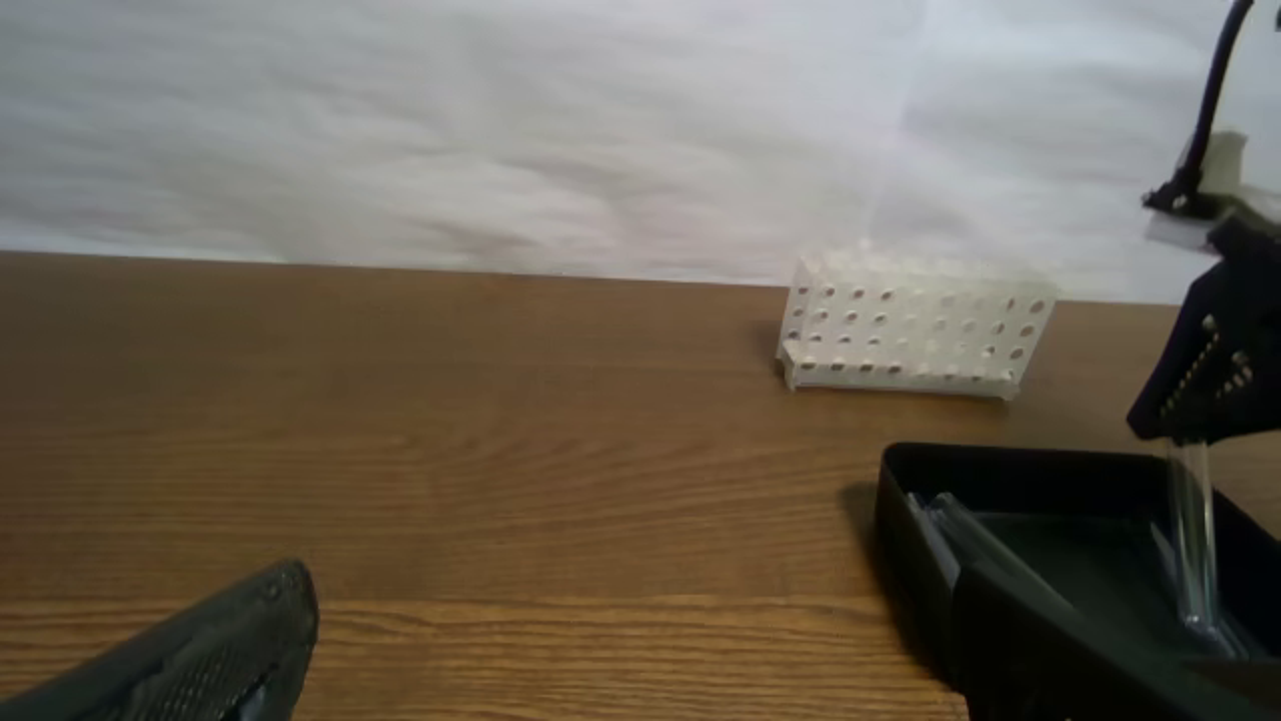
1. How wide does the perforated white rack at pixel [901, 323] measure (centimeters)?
The real width of the perforated white rack at pixel [901, 323] is roughly 9.8 centimeters.
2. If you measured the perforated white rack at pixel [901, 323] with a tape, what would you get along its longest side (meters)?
The longest measurement of the perforated white rack at pixel [901, 323] is around 0.189 meters.
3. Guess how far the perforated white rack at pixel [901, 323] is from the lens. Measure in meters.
The camera is separated from the perforated white rack at pixel [901, 323] by 0.468 meters.
